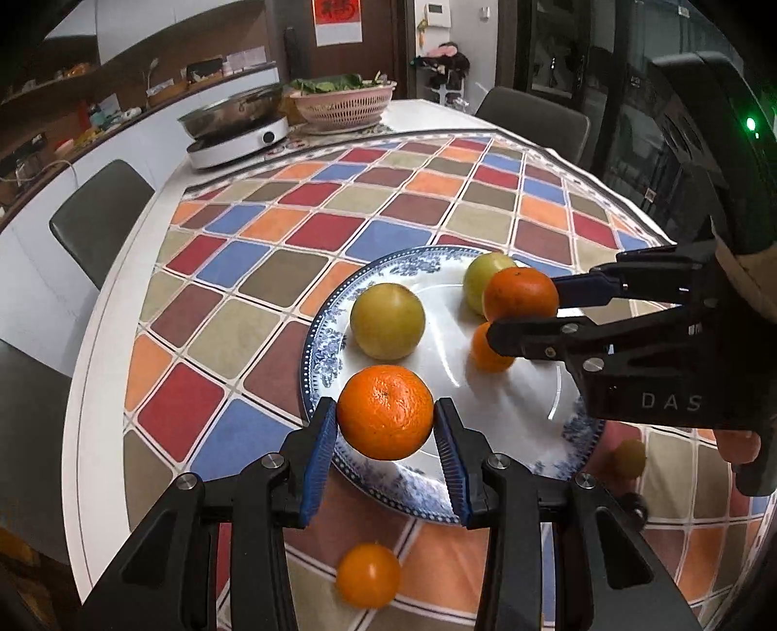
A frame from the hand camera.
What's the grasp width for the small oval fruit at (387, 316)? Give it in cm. 4.6 cm
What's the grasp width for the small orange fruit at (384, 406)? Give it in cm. 3.6 cm
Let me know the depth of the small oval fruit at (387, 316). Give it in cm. 17.6 cm
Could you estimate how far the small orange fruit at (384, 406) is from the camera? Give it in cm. 10.2 cm
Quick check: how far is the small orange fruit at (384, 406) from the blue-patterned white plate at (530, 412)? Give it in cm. 12.0 cm
